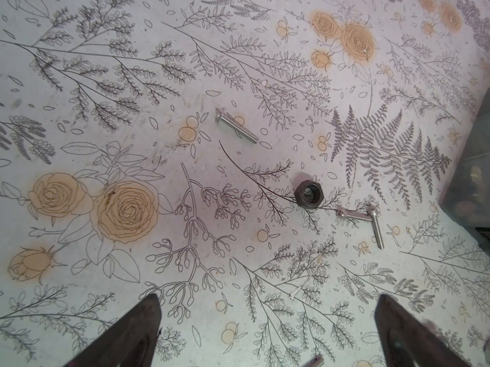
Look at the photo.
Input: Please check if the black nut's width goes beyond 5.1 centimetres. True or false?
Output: False
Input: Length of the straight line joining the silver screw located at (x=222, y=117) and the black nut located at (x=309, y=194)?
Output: Approx. 9.4 centimetres
